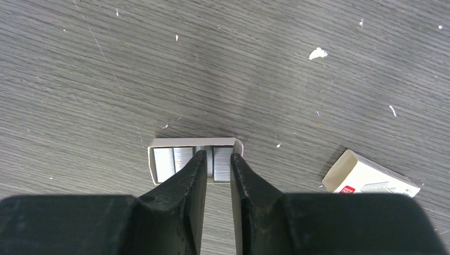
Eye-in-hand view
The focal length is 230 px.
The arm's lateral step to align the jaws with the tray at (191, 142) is 1.8 centimetres to the left.
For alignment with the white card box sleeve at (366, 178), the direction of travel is right.
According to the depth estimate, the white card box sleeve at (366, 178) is 14.9 centimetres from the camera.
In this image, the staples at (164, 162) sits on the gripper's left.
